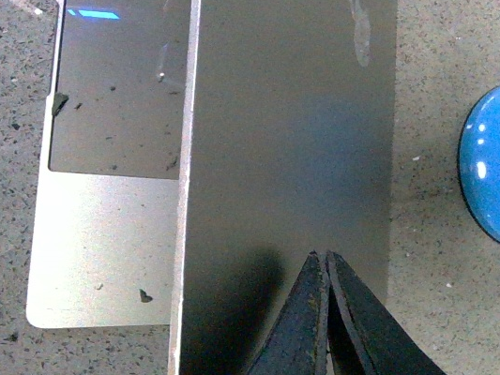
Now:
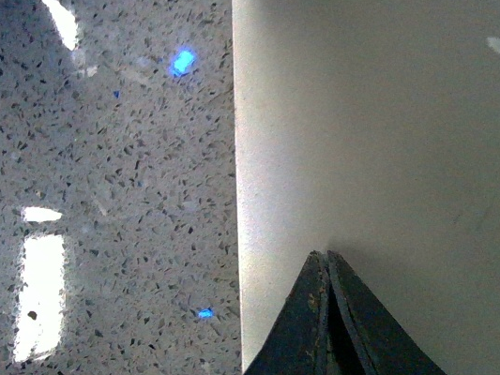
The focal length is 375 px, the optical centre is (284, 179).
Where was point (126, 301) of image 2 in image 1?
out of view
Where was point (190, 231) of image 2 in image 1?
[14, 141]
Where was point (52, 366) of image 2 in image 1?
out of view
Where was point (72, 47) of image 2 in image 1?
out of view
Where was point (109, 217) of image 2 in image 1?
out of view
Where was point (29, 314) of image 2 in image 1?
out of view
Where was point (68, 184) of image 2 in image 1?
out of view
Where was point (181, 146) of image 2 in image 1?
[13, 89]
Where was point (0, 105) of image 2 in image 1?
out of view
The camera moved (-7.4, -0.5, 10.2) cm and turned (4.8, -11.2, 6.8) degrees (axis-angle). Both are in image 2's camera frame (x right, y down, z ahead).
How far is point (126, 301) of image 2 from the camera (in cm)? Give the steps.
In image 1: out of view, so can't triangulate
Estimated depth ≈ 11.9 cm
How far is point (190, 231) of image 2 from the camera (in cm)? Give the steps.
In image 1: (14, 141)
Lens distortion: small
With the camera's turn undone = (14, 141) rotated by (-4.8, 11.2, -6.8) degrees = (112, 200)
Disparity in x = 112 - 190 = -78 px
Pixels from centre = 112 - 284 = -172 px
Depth = (focal length * move right - pixels from centre * move ahead) / disparity = (375 * (-7.4) - (-172) * 10.2) / (-78) = (-2775 - (-1754.4)) / (-78) = -1020.6 / (-78) = 13.1 cm
